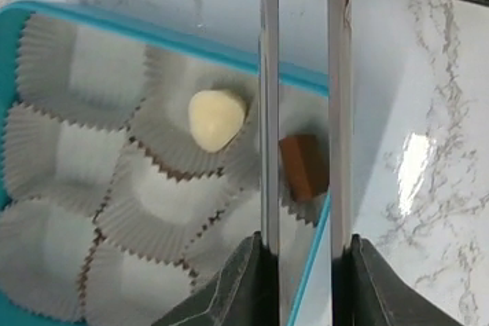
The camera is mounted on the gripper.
Prompt: What's the straight distance from the brown chocolate at pixel (305, 167) over to the white candy at pixel (216, 112)? Tell me briefly.
Response: ~5.7cm

Prompt: Measure the width of the white candy from the image. Answer in a sentence.
Response: My estimate is 3.1cm.

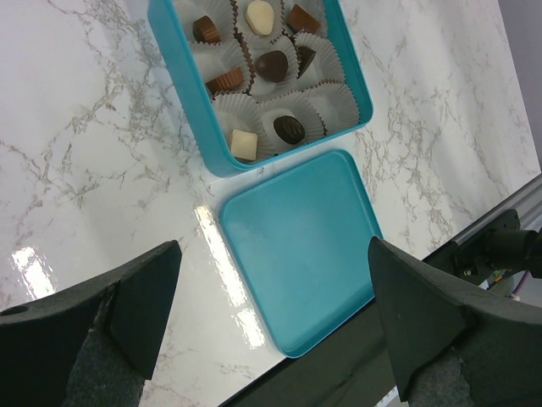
Prompt: What's the straight distance from the lid at pixel (300, 231) over to the rounded brown chocolate at pixel (290, 131)? Tell me briefly.
Response: ~11.2cm

Prompt: Measure the width of the rounded brown chocolate at pixel (290, 131) from the image. Answer in a sentence.
Response: My estimate is 3.5cm.

